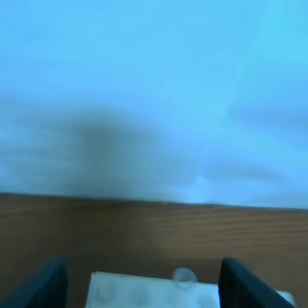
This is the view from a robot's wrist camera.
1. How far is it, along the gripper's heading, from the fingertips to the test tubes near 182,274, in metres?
0.125 metres
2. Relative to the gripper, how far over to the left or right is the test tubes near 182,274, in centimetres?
3.2 centimetres to the right
